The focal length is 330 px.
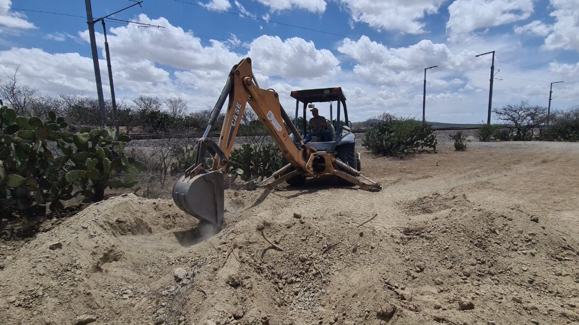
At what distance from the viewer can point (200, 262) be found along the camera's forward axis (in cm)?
328

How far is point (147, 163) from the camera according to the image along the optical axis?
7626 mm

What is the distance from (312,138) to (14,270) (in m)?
6.15

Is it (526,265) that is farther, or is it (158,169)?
(158,169)

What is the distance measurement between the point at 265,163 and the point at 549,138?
25.7 metres

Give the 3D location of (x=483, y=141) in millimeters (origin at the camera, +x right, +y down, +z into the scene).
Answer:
(13925, -1525, 22879)

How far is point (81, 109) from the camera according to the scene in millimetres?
11576

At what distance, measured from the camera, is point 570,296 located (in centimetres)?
251

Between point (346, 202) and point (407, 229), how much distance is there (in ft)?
5.86

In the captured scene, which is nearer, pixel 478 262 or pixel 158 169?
pixel 478 262

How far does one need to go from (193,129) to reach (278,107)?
57.5ft

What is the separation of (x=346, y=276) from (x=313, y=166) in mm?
4195

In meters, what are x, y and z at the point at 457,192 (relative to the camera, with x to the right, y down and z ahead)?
(3.30, 0.59, 6.27)

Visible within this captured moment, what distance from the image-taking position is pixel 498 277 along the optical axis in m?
2.81

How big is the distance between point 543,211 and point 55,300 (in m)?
6.29

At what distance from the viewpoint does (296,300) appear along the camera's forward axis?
2.92 meters

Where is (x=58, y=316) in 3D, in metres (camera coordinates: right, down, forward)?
(-1.75, 1.17, 2.53)

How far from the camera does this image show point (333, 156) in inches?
281

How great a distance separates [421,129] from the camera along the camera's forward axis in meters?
15.6

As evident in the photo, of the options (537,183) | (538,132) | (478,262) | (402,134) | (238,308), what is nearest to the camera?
(238,308)

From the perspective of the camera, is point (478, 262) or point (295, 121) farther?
point (295, 121)

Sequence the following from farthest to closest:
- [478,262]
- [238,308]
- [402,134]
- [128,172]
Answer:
[402,134]
[128,172]
[478,262]
[238,308]

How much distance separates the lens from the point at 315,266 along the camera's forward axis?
3.30 metres
